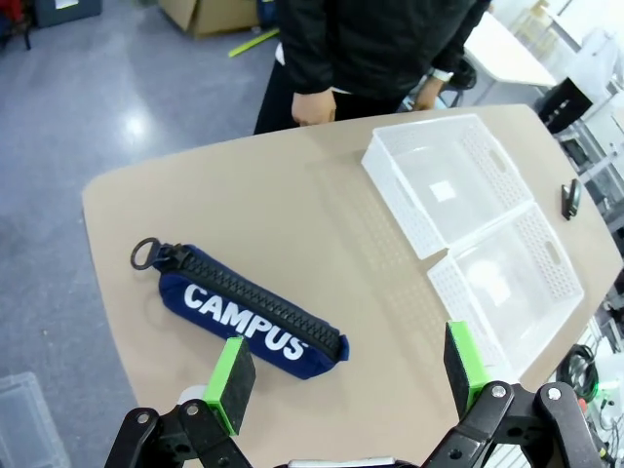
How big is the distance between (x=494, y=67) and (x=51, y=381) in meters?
1.923

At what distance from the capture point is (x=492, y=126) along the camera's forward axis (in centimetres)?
77.8

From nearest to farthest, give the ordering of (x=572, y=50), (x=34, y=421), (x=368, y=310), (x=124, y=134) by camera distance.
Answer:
(x=368, y=310) < (x=34, y=421) < (x=124, y=134) < (x=572, y=50)

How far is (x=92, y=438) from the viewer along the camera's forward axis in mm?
942

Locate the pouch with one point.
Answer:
(253, 315)

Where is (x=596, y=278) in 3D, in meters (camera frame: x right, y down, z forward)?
(0.717, 0.098, 0.687)

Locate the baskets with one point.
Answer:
(477, 224)

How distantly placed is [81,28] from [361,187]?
2.455m

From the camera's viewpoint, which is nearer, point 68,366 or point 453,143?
point 453,143

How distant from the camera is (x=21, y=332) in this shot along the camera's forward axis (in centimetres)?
100.0

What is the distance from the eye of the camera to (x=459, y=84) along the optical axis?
5.655ft

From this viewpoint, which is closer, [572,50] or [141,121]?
[141,121]

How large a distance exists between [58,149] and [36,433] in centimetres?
128.0

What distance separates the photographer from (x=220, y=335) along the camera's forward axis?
39.0 centimetres

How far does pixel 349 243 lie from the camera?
0.508 m

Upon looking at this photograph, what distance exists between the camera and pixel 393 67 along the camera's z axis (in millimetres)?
650

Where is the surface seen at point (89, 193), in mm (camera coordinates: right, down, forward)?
(-308, -64, 417)

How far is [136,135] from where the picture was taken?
152.8cm

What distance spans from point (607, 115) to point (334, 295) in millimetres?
4108
